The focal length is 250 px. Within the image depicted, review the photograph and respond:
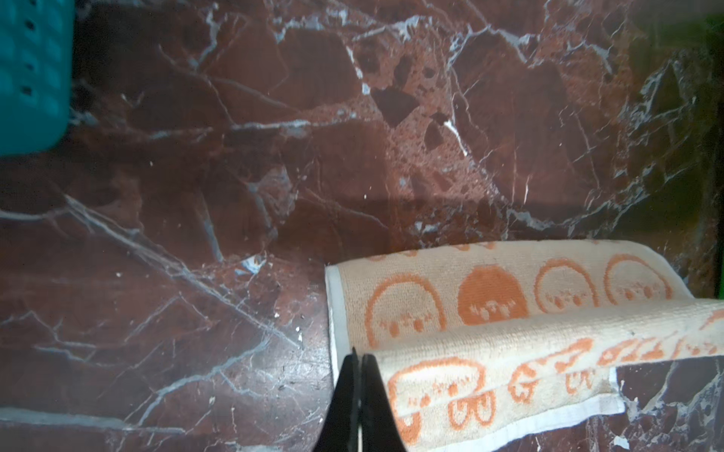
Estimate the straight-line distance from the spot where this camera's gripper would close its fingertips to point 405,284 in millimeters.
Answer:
57

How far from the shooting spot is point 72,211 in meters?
0.126

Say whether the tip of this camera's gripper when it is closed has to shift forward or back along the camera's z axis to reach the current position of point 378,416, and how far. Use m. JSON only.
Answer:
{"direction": "back", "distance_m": 0.029}

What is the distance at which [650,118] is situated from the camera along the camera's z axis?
0.225 metres

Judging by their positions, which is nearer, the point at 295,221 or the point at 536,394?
the point at 295,221

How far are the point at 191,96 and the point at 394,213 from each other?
5.14 inches

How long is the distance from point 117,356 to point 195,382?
41mm

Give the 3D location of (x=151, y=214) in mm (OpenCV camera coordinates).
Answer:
(-111, -5, 134)

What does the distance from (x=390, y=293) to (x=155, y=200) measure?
0.133m

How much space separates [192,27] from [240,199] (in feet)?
0.281

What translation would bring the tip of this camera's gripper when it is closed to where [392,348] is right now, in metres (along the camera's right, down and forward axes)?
(0.016, 0.002, 0.024)

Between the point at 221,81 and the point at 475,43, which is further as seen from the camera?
the point at 475,43

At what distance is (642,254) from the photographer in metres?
0.195

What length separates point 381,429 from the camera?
0.061 m

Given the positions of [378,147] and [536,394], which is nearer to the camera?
[378,147]

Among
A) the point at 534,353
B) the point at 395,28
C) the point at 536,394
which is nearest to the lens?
the point at 534,353

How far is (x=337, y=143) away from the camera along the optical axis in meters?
0.156

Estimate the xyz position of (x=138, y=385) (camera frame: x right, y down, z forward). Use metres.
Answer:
(-0.122, 0.083, 0.139)

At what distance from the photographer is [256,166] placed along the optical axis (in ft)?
0.478

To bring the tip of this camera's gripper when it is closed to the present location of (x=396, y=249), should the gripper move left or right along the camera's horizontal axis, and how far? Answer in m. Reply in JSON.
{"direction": "right", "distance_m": 0.025}

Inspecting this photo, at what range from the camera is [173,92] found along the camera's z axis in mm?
132

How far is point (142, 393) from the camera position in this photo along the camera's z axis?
140 millimetres

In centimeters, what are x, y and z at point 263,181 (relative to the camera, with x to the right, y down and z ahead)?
(-5.6, -2.4, 14.7)

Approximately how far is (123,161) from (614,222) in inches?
14.14

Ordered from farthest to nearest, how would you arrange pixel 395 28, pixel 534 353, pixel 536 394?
pixel 536 394 → pixel 395 28 → pixel 534 353

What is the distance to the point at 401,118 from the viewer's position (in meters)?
0.166

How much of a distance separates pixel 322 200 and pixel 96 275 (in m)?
0.122
